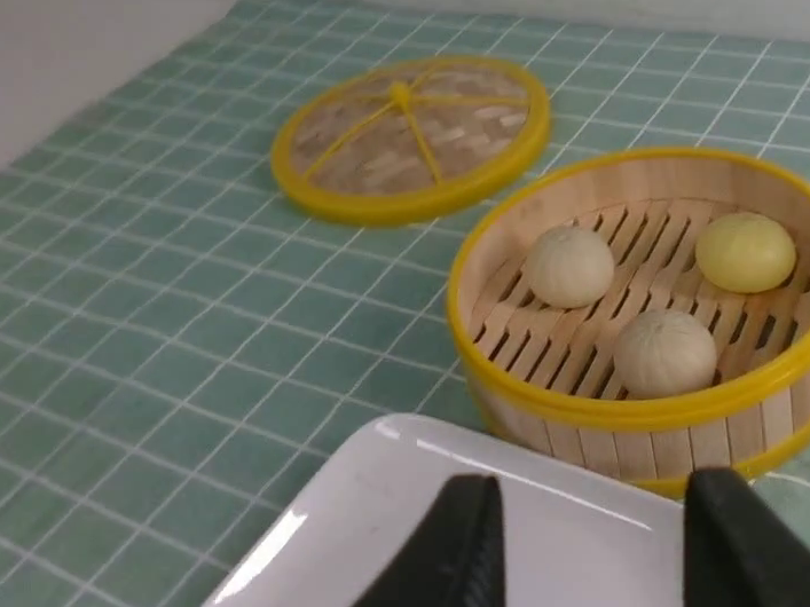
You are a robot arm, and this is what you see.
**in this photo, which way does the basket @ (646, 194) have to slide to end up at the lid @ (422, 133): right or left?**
left

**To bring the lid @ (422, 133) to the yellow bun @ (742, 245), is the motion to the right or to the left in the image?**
right

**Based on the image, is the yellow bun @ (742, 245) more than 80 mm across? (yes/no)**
No

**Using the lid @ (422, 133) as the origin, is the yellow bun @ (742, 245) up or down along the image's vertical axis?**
down

